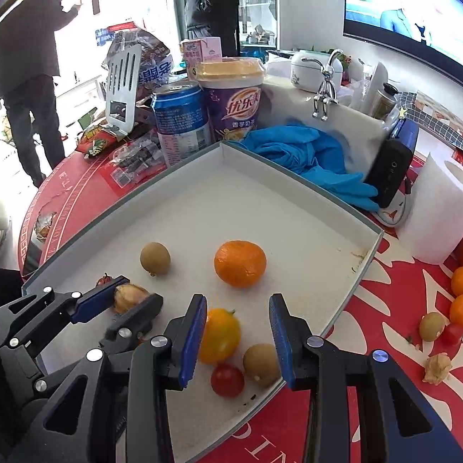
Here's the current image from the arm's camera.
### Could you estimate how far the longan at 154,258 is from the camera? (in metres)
0.167

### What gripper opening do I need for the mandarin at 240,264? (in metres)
0.038

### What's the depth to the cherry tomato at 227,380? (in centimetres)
11.6

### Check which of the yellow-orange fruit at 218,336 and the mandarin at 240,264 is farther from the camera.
mandarin

